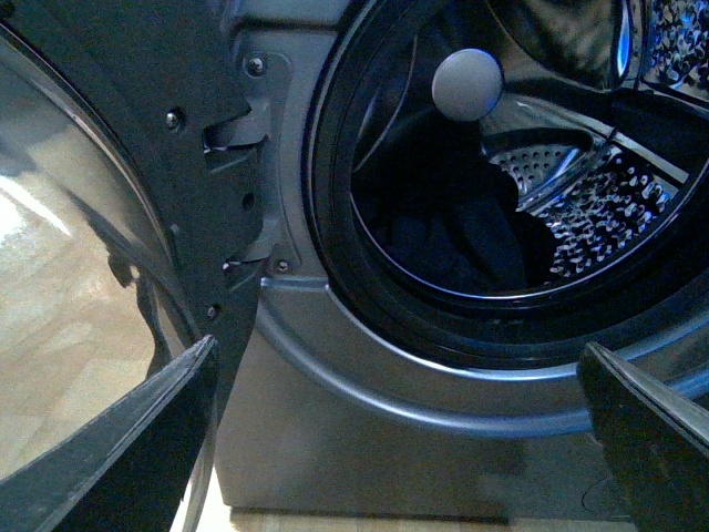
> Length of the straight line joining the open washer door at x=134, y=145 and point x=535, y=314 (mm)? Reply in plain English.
That's roughly 431 millimeters.
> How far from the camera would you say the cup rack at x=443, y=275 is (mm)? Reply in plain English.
There isn't a cup rack in this view.
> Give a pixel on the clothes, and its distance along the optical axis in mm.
x=465, y=237, 572 millimeters
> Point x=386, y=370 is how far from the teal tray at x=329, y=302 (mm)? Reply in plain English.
The camera can't see the teal tray from here.
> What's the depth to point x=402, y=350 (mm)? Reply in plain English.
Roughly 422 millimeters from the viewpoint.
